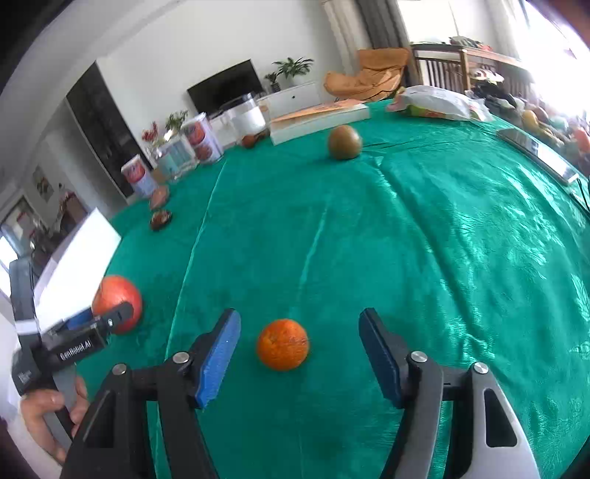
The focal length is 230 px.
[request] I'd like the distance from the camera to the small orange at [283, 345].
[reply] Judging by eye, the small orange at [283, 345] is 12.2 centimetres from the camera.
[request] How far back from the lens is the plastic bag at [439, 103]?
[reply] Measured from the camera, the plastic bag at [439, 103] is 28.7 centimetres away.
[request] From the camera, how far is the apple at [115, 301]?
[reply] The camera sees the apple at [115, 301] at a depth of 17.8 centimetres.
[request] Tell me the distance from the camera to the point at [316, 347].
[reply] The point at [316, 347] has a depth from the camera of 13.8 centimetres.
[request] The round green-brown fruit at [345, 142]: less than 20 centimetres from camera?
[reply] no
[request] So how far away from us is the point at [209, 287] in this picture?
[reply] From the viewpoint of this photo, the point at [209, 287] is 20.7 centimetres away.
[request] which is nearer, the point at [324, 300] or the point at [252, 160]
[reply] Between the point at [252, 160] and the point at [324, 300], the nearer to the camera turns out to be the point at [324, 300].
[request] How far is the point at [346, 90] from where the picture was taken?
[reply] The distance between the lens and the point at [346, 90] is 144.0 centimetres.
